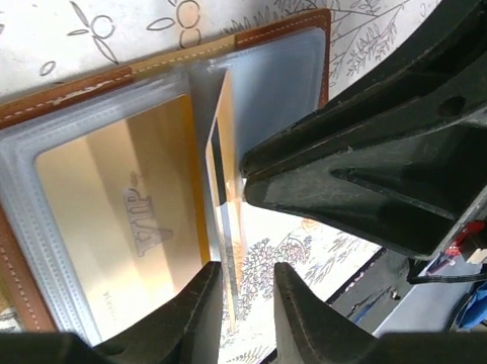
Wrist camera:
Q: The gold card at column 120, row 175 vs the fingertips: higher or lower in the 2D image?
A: The gold card at column 120, row 175 is higher in the 2D image.
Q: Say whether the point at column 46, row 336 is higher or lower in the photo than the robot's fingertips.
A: The point at column 46, row 336 is lower in the photo.
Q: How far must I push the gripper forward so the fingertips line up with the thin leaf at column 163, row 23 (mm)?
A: Approximately 54 mm.
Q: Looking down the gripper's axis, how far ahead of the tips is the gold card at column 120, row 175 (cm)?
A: Around 1.3 cm to go.
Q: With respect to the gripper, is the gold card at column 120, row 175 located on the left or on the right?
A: Left!
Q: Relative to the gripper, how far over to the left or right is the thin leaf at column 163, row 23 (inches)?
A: Close to 1.1 in to the left.
